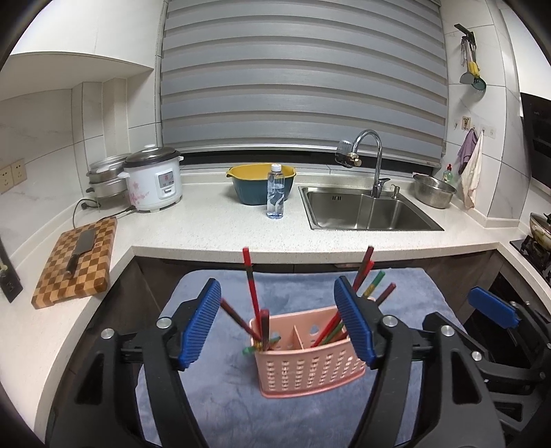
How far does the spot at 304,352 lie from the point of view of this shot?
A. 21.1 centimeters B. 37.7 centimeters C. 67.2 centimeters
A

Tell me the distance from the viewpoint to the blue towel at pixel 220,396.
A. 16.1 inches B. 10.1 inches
B

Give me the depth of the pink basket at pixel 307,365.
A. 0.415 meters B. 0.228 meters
B

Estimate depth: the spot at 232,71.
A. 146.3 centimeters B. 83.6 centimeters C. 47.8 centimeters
B

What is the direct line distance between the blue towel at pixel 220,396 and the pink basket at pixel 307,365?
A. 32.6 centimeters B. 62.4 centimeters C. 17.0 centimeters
C

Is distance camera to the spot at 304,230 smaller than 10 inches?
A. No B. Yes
A

